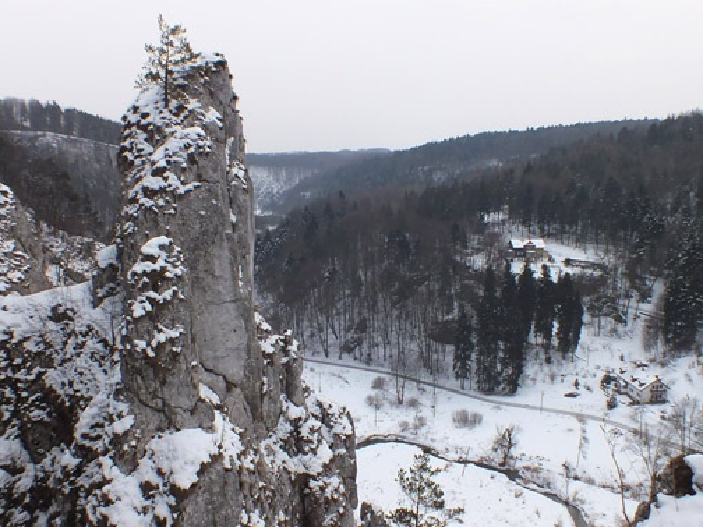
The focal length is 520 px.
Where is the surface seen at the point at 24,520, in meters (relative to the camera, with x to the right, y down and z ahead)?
(-7.34, 5.80, 11.36)

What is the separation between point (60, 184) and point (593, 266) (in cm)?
7035

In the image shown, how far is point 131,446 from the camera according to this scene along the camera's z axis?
10.7 meters

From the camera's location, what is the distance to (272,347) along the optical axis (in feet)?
48.5

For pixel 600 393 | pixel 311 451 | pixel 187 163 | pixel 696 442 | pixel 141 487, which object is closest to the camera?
pixel 141 487

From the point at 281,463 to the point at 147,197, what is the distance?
7726 millimetres

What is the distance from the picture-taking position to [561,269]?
248 ft

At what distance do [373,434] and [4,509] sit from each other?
36016mm

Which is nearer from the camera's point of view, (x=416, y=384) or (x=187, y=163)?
(x=187, y=163)

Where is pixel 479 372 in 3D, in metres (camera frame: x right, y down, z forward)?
(14.46, 12.55, 58.01)

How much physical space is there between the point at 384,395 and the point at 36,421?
1772 inches

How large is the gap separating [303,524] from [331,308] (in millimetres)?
61981

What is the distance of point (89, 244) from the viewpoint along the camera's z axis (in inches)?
1731

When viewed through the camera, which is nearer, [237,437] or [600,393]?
[237,437]

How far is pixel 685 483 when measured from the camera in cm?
823

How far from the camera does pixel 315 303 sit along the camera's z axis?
253ft

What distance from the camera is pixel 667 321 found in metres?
59.5

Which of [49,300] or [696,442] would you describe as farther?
[696,442]

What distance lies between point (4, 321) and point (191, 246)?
497 centimetres

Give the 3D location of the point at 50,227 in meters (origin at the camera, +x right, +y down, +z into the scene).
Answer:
(-24.94, -2.84, 42.99)

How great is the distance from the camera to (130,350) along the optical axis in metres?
11.2

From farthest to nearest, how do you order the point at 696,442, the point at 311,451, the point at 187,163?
the point at 696,442 > the point at 311,451 > the point at 187,163

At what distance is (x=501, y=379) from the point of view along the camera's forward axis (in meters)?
57.3
